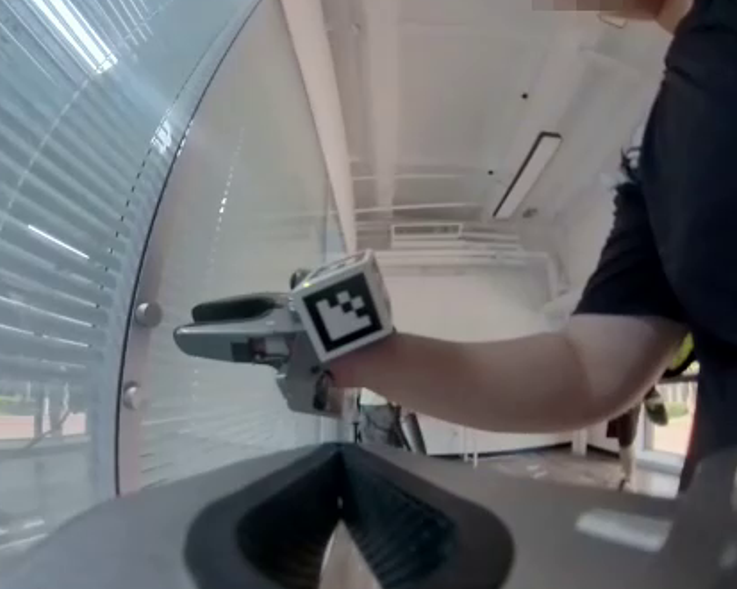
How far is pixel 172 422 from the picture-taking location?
0.859 ft

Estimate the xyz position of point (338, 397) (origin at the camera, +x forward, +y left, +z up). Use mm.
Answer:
(268, 30, -107)

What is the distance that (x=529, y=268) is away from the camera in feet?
12.582

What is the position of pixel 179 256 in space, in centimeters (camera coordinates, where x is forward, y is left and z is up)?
(30.6, 25.0, 5.6)

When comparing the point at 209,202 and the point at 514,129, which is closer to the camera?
the point at 209,202

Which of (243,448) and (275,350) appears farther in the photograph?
(243,448)

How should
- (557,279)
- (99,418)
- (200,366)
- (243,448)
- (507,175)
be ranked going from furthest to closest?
1. (557,279)
2. (507,175)
3. (243,448)
4. (200,366)
5. (99,418)

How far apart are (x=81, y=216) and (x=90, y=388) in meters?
0.169

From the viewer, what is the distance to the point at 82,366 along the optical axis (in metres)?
0.161

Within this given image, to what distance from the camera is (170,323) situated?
283mm

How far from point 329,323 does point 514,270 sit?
4.301m

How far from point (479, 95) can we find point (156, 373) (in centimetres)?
278.6

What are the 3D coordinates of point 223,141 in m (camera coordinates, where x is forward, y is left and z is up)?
(0.418, 0.255, 0.288)

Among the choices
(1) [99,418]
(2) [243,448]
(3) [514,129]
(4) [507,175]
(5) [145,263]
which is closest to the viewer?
(1) [99,418]

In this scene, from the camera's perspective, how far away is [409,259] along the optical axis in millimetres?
3453

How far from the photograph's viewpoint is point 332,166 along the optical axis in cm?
169.1

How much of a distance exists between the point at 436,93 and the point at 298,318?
257.4 centimetres

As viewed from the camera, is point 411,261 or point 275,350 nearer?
point 275,350

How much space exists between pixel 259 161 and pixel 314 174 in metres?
0.692

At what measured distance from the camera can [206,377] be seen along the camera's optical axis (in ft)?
1.151

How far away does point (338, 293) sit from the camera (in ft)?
0.670

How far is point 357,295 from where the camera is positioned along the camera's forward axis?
20.8 cm

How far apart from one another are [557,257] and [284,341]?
427.1 centimetres
